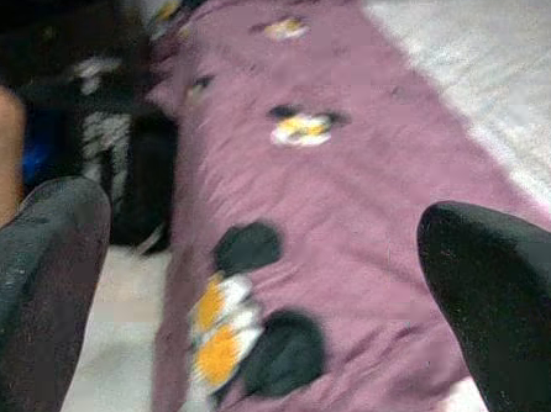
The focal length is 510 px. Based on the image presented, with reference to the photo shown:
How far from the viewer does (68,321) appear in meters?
0.078

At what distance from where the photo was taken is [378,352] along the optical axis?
0.487 meters

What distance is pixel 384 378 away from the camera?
411 millimetres

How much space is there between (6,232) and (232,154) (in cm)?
73.1

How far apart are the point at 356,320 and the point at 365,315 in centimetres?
1.3

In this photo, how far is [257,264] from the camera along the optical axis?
1.965ft

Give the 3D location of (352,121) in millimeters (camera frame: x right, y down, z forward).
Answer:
(131, -146, 866)

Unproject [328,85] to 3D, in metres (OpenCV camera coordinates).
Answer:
(0.100, -0.233, 0.968)

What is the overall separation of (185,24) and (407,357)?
3.748 ft

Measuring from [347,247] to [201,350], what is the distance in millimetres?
210

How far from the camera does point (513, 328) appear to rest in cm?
7.7

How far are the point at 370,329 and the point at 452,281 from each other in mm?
431

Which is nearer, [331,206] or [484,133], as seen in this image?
[331,206]

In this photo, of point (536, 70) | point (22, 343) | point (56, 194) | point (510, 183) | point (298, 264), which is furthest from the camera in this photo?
point (536, 70)

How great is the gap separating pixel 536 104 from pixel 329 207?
535mm

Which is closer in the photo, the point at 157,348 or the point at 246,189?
the point at 246,189

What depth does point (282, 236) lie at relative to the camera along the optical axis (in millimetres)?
633

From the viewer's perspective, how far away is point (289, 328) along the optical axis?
1.677ft

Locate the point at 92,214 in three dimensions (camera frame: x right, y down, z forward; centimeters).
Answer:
(-3.4, 0.1, 9.0)

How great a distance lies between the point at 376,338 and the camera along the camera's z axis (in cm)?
49.9

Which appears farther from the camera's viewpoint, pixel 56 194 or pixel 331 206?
pixel 331 206

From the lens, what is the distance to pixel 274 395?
46.8 cm

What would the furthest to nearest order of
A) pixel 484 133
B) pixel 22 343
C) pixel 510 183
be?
pixel 484 133, pixel 510 183, pixel 22 343
